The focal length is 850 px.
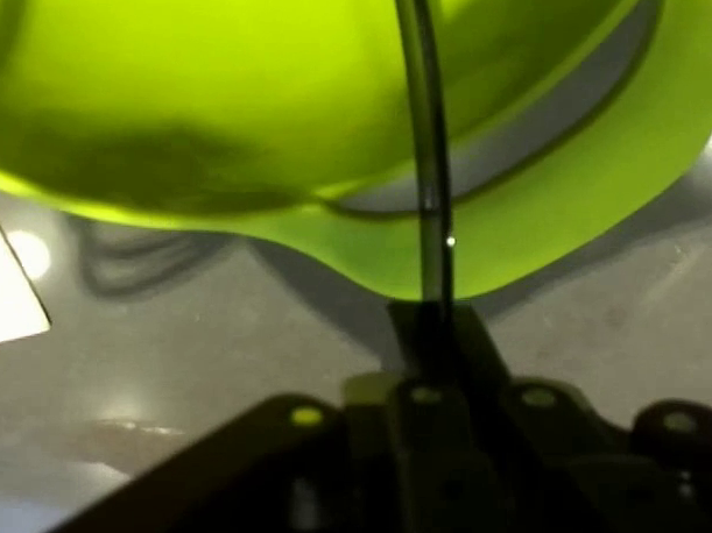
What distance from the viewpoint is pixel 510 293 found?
0.30 m

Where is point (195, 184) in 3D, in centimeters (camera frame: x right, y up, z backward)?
(-3.5, 1.8, -18.6)

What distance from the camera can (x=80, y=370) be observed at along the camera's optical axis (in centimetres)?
29.8

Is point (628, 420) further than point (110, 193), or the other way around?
point (628, 420)

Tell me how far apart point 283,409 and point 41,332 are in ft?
0.64

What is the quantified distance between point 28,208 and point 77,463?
112 millimetres

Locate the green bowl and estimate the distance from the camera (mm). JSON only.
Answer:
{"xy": [201, 79], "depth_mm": 207}

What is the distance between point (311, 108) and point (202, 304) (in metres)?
0.11

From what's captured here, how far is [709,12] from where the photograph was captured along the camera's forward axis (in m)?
0.16

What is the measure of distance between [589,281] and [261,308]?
0.11 meters

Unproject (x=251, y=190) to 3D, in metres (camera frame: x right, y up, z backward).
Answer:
(-0.023, 0.017, -0.185)

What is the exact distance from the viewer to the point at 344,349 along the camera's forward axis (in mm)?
303

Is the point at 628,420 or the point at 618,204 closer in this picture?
the point at 618,204

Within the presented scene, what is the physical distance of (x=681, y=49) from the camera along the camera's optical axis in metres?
0.16

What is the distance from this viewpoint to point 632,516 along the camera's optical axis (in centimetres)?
9.6

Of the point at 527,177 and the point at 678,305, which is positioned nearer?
the point at 527,177

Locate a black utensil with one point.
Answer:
(420, 44)

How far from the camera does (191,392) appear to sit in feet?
1.01

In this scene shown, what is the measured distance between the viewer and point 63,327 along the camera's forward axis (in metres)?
0.29
